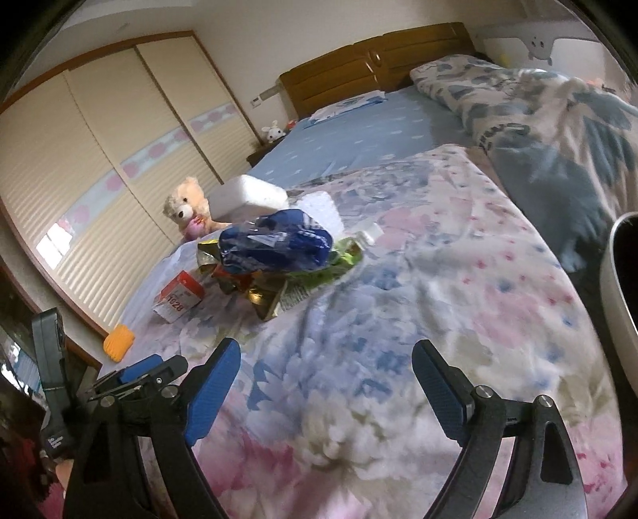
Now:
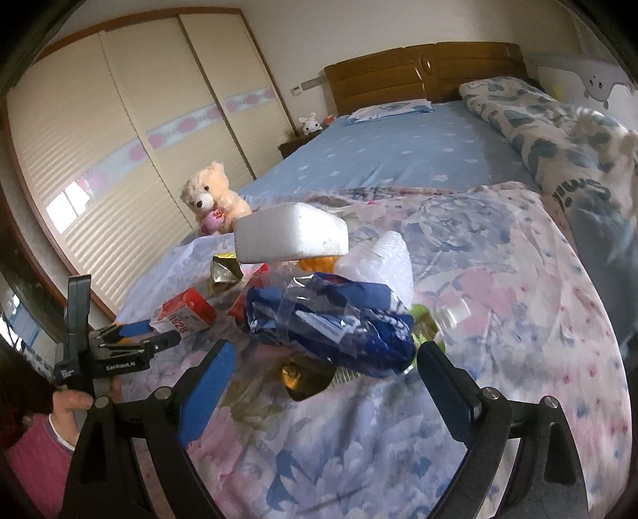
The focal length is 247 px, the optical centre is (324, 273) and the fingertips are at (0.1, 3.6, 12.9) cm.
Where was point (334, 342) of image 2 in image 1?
[271, 247]
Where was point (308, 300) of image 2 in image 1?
[256, 230]
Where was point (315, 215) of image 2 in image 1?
[256, 182]
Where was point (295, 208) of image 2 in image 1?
[241, 178]
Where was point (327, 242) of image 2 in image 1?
[267, 199]
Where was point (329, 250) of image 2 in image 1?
[270, 204]
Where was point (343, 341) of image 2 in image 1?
[276, 245]
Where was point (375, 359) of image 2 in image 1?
[297, 251]
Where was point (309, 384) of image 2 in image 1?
[269, 299]
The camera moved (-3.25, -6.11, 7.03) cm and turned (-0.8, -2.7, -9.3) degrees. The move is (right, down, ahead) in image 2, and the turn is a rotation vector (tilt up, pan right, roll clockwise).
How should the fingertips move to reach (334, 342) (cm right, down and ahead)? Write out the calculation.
Same point in image 1: (271, 247)
Lens distortion: small
With the camera's turn undone = (271, 247) rotated by (0.8, 2.7, 9.3) degrees = (288, 237)
Parallax in y = 237 − 342 = -105 px
Pixels from centre = 237 − 273 = -36 px
Depth = (focal length × move down − pixels from centre × move ahead) / parallax = (247 × (-6.11) − (-36) × 7.03) / (-105) = (-1509.17 − (-253.08)) / (-105) = -1256.09 / (-105) = 12.0 cm
Right of the camera = (x − centre x) × depth / focal length = (334 − 324) × 12.0 / 247 = 0.5 cm
Down from the camera = (y − centre y) × depth / focal length = (342 − 273) × 12.0 / 247 = 3.4 cm
Offset = (right, down, depth) − fingertips = (0.5, 3.4, 12.0) − (0.1, 3.6, 12.9) = (0.4, -0.2, -0.9) cm
Between the fingers? yes
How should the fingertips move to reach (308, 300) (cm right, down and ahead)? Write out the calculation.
Same point in image 1: (256, 230)
Lens distortion: small
With the camera's turn undone = (256, 230) rotated by (0.8, 2.7, 9.3) degrees = (276, 218)
Parallax in y = 218 − 300 = -82 px
Pixels from centre = 218 − 273 = -55 px
Depth = (focal length × move down − pixels from centre × move ahead) / parallax = (247 × (-6.11) − (-55) × 7.03) / (-82) = (-1509.17 − (-386.65)) / (-82) = -1122.52 / (-82) = 13.7 cm
Right of the camera = (x − centre x) × depth / focal length = (308 − 324) × 13.7 / 247 = -0.9 cm
Down from the camera = (y − centre y) × depth / focal length = (300 − 273) × 13.7 / 247 = 1.5 cm
Offset = (right, down, depth) − fingertips = (-0.9, 1.5, 13.7) − (0.1, 3.6, 12.9) = (-1.0, -2.1, 0.8) cm
Between the fingers? no
